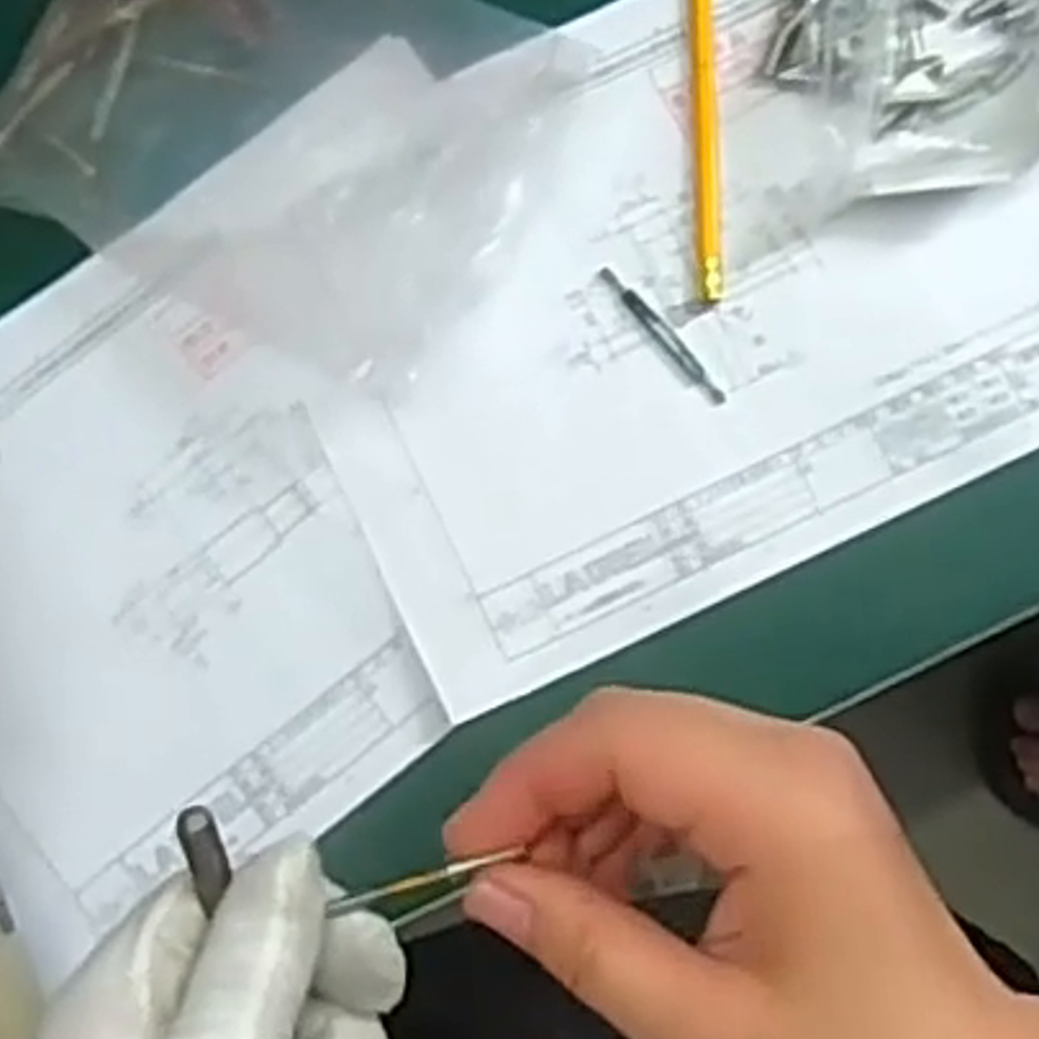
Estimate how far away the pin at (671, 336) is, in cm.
53.8
